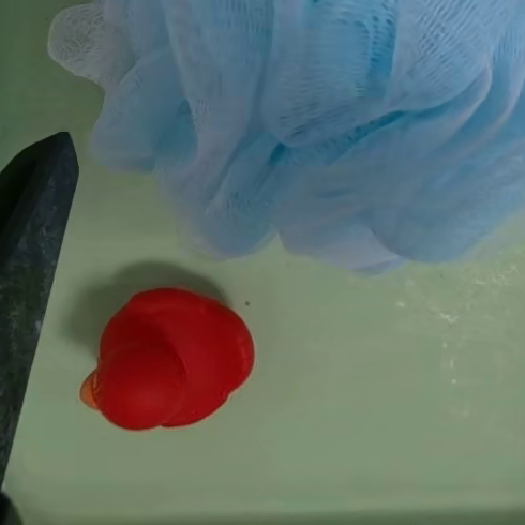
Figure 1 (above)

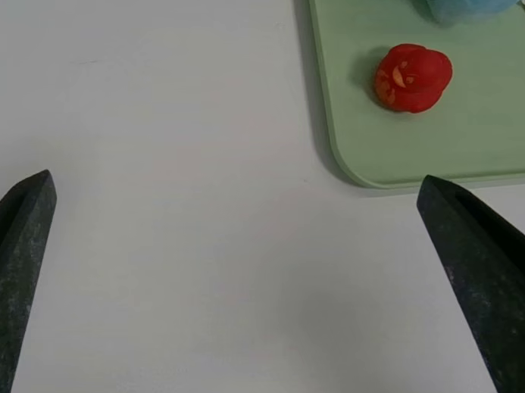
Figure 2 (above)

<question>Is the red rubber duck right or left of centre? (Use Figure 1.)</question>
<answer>left</answer>
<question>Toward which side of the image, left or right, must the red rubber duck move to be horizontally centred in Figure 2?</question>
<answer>left</answer>
